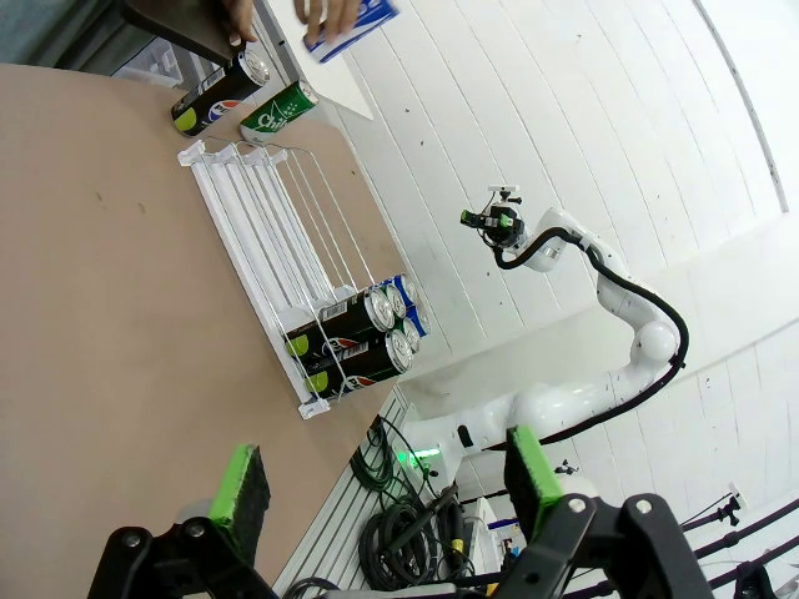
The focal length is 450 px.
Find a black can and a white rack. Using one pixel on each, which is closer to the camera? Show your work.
Black can: pixel (381, 358), depth ≈ 52.9 cm
White rack: pixel (242, 184), depth ≈ 61.2 cm
Compare the depths: 52.9 < 61.2
Closer: black can
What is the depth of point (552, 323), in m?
2.120
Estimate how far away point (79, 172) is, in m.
0.350
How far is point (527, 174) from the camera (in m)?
1.920
